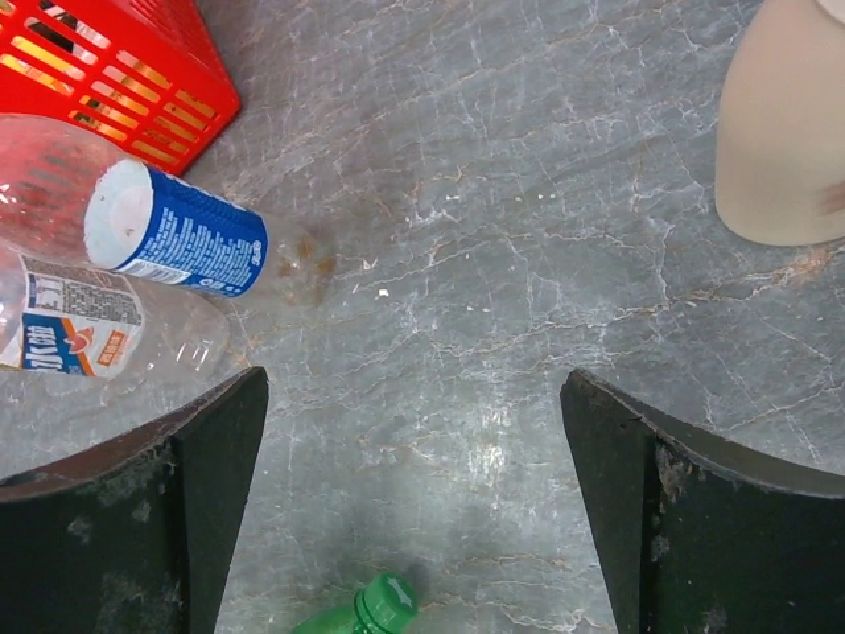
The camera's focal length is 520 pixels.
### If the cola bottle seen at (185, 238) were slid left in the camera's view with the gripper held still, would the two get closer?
no

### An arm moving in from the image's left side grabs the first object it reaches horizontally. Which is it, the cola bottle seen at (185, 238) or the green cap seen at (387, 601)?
the cola bottle

